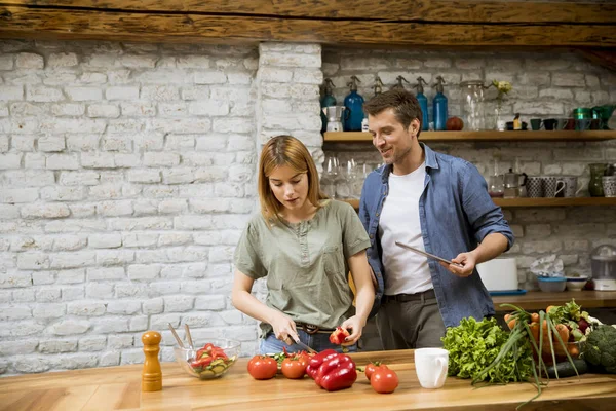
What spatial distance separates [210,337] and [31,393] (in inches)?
86.7

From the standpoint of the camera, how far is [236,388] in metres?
2.01

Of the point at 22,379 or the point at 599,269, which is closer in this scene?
the point at 22,379

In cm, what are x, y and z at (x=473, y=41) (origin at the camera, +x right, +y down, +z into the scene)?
(109, -108, 431)

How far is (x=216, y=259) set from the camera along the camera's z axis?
4.27 m

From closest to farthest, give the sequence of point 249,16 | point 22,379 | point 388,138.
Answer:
point 22,379 < point 388,138 < point 249,16

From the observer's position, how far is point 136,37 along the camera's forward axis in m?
3.99

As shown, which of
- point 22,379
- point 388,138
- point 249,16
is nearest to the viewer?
point 22,379

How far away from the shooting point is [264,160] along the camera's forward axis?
2459 millimetres

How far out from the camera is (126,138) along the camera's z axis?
418 cm

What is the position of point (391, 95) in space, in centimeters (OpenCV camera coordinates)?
(38, -50, 294)

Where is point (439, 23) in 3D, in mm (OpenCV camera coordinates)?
(865, -1195, 4281)

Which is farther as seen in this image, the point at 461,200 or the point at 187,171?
the point at 187,171

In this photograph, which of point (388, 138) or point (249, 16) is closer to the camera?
point (388, 138)

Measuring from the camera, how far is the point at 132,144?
4188 millimetres

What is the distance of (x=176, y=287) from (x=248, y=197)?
2.45 ft

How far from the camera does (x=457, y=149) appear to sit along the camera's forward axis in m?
4.60

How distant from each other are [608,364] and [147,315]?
9.46ft

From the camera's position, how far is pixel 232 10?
4.02 metres

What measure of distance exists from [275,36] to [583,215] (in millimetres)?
2594

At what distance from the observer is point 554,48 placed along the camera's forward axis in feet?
14.8

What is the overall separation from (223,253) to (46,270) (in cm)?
110

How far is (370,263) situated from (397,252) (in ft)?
0.47
